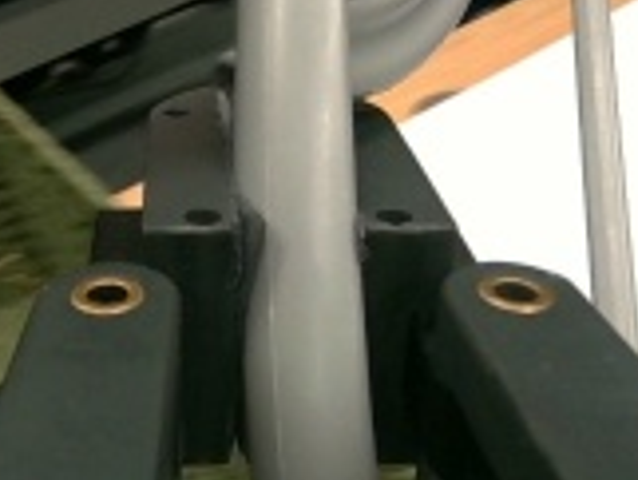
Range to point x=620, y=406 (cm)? approx. 6.8 cm
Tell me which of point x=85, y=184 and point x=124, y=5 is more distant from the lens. point x=124, y=5
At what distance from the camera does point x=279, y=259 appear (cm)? approx. 8.7 cm
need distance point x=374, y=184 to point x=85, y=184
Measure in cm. approx. 23.7 cm
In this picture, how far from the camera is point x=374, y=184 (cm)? approx. 9.7 cm
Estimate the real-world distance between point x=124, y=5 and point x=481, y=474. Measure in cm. approx. 187.3 cm
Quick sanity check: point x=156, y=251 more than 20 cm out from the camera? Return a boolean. false
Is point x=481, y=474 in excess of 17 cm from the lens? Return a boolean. false
